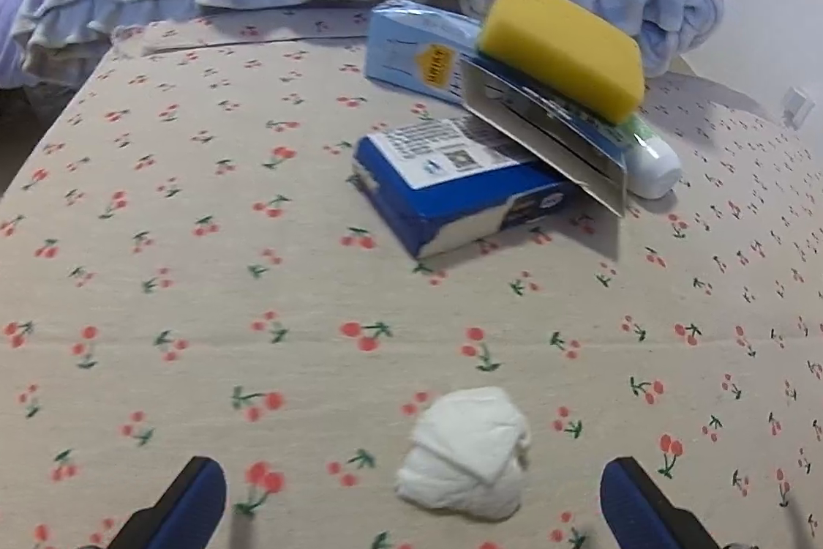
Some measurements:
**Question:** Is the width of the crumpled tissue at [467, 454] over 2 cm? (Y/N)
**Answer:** Y

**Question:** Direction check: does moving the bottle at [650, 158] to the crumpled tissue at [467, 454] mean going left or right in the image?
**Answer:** Left

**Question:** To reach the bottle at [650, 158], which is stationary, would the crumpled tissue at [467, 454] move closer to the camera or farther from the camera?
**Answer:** Farther

